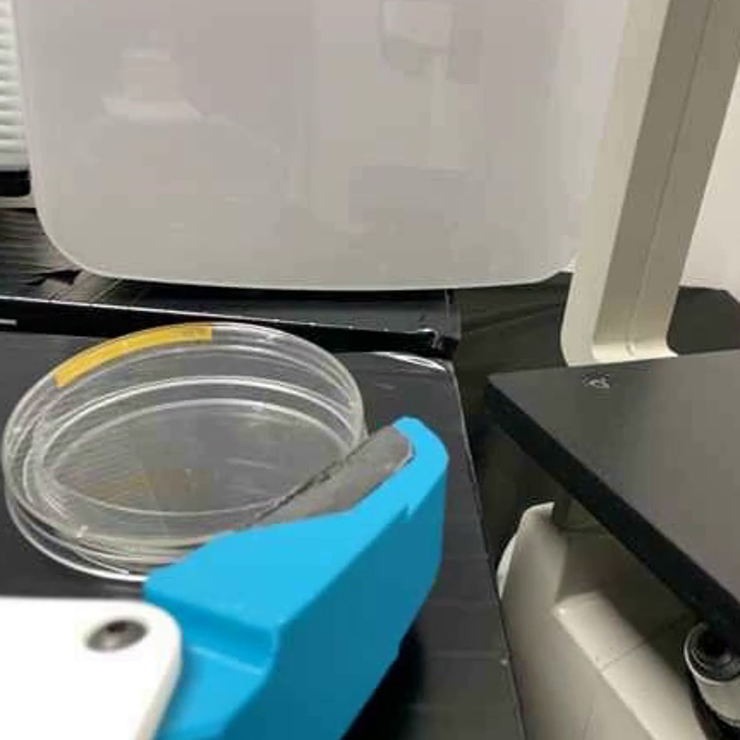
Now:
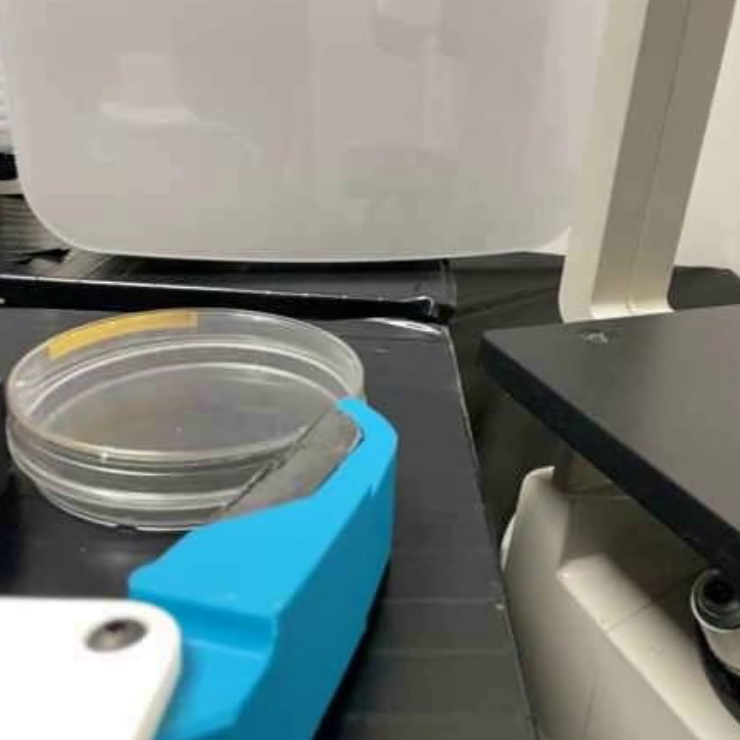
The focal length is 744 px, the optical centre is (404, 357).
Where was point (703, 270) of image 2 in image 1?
[701, 290]
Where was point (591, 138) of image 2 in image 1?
[597, 184]
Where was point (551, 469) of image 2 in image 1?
[551, 506]
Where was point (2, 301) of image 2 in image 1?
[14, 323]
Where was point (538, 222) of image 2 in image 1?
[543, 250]
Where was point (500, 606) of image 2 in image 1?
[504, 661]
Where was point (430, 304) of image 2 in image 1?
[434, 337]
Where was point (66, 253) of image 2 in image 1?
[76, 274]
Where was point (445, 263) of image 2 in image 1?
[450, 293]
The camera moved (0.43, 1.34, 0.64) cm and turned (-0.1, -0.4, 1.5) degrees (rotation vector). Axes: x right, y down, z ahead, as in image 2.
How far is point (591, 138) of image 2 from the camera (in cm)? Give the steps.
Match in image 1: (597, 184)
Lens distortion: small
Corrected for the turn = (597, 184) rotated by (0.1, 0.4, -1.5) degrees = (598, 177)
Shift in y = 177 − 138 = 39 px
Pixels from centre = 177 − 357 = -180 px
Depth = (focal length × move down − pixels from centre × move ahead) ÷ shift = (744 × 1.34 − (-180) × 0.64) ÷ 39 = (996.96 − (-115.2)) ÷ 39 = 1112.16 ÷ 39 = 28.5 cm
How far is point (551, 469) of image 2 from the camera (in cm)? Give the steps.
Match in image 1: (551, 506)
Lens distortion: small
Corrected for the turn = (551, 506) rotated by (0.1, 0.4, -1.5) degrees = (560, 501)
Shift in y = 501 − 469 = 32 px
Pixels from centre = 501 − 357 = 144 px
Depth = (focal length × move down − pixels from centre × move ahead) ÷ shift = (744 × 1.34 − 144 × 0.64) ÷ 32 = (996.96 − 92.16) ÷ 32 = 904.8 ÷ 32 = 28.3 cm
